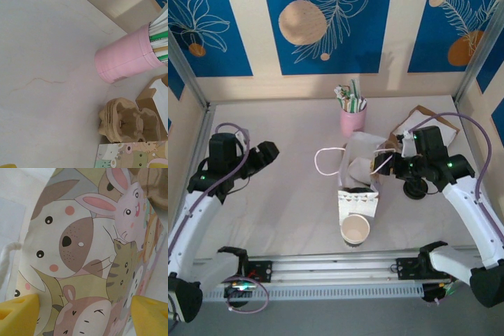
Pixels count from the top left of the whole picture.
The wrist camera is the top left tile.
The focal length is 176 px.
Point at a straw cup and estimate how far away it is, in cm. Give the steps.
Pixel: (128, 58)
Endpoints: (119, 39), (132, 75)
Span in pixels = sqrt((132 - 119)^2 + (75 - 39)^2) = 38 px
True span ≈ 9.4 cm
Distance from the camera = focal length * true span / span in pixels = 176 * 9.4 / 38 = 43.5 cm
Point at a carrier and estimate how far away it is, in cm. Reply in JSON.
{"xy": [126, 120], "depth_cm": 43.7}
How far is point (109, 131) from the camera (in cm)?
38.1
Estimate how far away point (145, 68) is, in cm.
41.0
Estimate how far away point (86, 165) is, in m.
0.394
